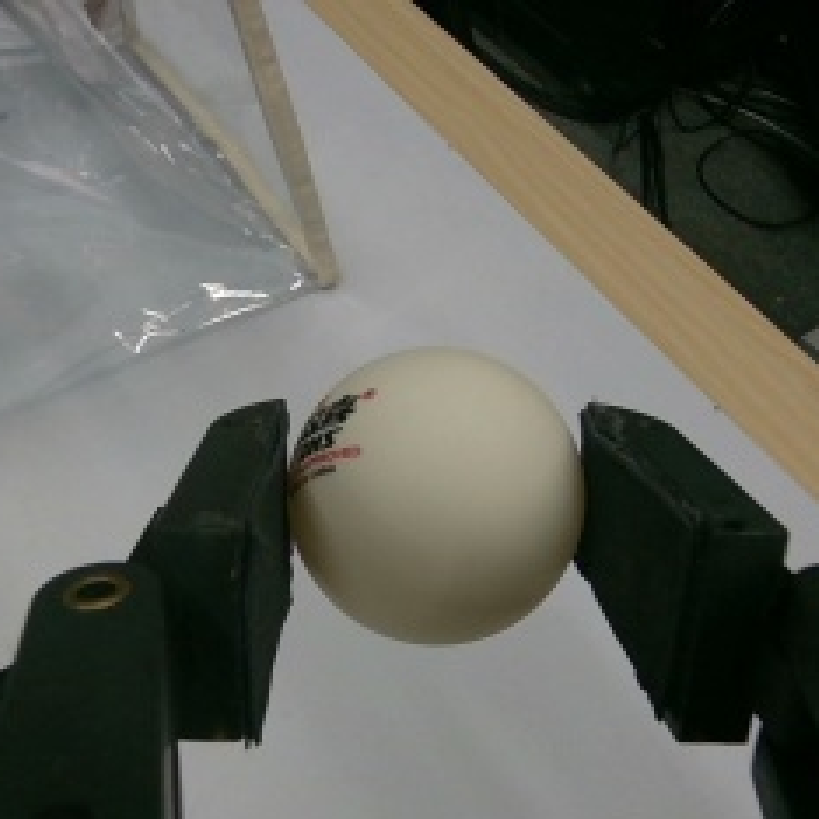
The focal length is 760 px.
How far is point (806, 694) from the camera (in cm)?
6.3
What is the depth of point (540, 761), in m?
0.248
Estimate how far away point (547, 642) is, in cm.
27.1
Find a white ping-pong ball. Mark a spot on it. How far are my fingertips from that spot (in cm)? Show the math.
Where the fingertips would meet: at (432, 477), depth: about 11.2 cm
White ping-pong ball: at (439, 484), depth: about 8.1 cm
Forward = object depth - fingertip depth = 8.1 - 11.2 = -3.1 cm
Right of the fingertips: about -0.2 cm
Down from the fingertips: about -0.1 cm
Distance = sqrt(forward^2 + right^2 + down^2) = sqrt((-3.1)^2 + (-0.2)^2 + (-0.1)^2) = 3.1 cm
